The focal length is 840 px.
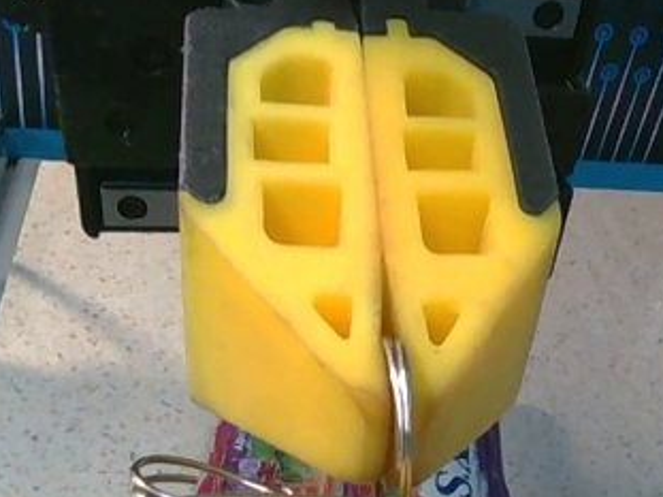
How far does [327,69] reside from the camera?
0.12m

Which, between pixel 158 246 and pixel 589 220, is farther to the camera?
pixel 589 220

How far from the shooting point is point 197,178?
0.359 ft

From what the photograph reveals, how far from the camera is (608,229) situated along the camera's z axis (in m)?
0.72

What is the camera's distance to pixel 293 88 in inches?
4.95

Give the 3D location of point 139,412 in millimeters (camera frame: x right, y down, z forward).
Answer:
(-108, 93, 479)

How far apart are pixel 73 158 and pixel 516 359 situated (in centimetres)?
9.5

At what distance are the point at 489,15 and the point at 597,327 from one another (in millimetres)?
508

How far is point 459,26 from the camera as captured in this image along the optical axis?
0.13m

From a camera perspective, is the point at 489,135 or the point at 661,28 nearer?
the point at 489,135

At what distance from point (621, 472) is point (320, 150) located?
433 millimetres

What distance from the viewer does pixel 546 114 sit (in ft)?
0.54

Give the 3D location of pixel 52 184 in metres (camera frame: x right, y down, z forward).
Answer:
(-0.217, -0.050, 0.668)

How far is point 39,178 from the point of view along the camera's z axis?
0.67m

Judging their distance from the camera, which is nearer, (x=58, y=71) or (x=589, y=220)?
(x=58, y=71)

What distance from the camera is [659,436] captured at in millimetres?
516

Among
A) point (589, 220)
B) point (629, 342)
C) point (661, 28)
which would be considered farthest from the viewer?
point (661, 28)

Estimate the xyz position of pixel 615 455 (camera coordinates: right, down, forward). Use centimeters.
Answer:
(17.3, 12.6, 49.7)

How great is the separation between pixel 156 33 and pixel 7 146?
644mm

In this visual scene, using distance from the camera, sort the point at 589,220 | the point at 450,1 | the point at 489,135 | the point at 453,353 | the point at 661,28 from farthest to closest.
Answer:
the point at 661,28, the point at 589,220, the point at 450,1, the point at 489,135, the point at 453,353

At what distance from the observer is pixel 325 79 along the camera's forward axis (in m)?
0.12

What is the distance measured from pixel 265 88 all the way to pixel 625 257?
24.57 inches

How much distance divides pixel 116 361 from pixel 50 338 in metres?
0.04
